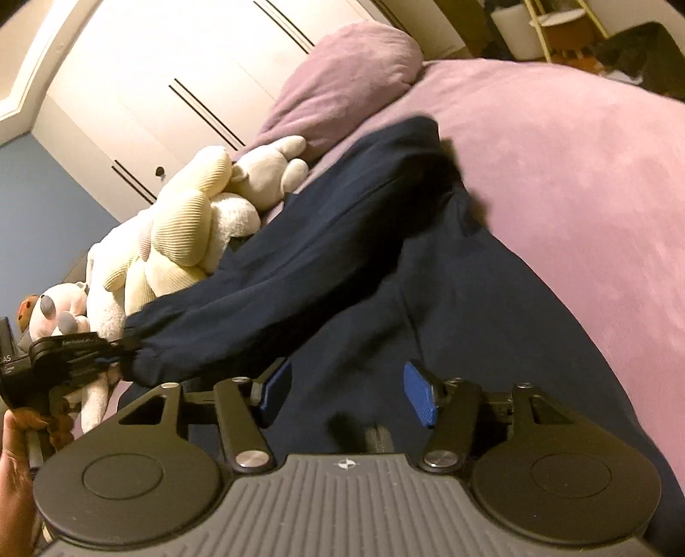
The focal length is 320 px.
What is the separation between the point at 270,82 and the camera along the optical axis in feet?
5.515

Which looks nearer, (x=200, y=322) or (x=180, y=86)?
(x=200, y=322)

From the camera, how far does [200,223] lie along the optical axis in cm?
54.7

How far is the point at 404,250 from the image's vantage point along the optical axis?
0.197 m

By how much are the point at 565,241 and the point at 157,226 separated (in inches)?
26.65

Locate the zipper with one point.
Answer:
(377,435)

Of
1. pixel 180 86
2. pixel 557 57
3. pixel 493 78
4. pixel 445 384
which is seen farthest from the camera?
pixel 180 86

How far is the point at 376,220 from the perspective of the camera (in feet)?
0.656

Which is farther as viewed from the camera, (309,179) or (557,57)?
(557,57)

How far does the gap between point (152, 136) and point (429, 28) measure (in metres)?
2.982

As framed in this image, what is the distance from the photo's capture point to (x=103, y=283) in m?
0.685

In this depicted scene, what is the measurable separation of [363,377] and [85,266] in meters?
2.165

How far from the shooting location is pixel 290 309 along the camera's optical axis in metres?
0.198

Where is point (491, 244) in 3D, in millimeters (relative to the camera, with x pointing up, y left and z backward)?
(26, -80, -167)

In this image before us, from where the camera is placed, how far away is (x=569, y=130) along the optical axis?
7.94 inches

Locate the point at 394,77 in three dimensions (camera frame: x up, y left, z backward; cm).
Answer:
(47.5, -10.0, -59.1)

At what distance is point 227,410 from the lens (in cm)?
7.7

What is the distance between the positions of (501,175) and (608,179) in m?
0.098

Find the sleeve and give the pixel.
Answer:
(274, 296)
